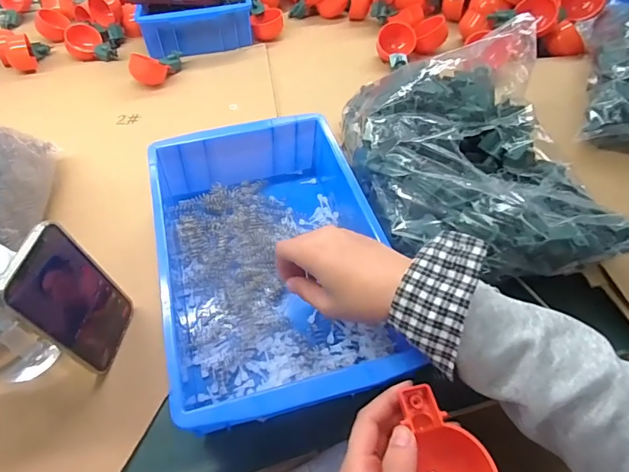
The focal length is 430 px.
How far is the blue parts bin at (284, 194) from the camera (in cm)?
42.9
